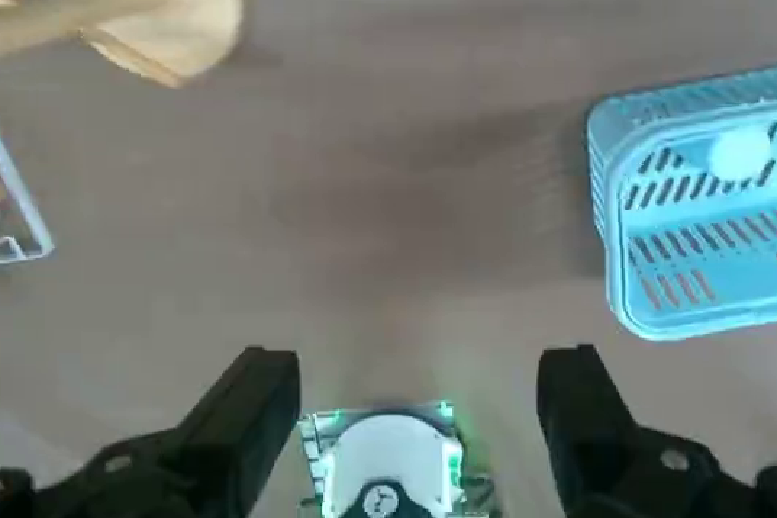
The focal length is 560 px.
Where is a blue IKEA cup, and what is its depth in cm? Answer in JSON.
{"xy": [740, 151], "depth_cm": 48.4}
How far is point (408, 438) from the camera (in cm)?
66.8
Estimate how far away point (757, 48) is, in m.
0.536
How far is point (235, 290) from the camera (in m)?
0.623
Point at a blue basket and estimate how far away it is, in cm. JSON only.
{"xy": [742, 214], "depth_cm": 60.0}
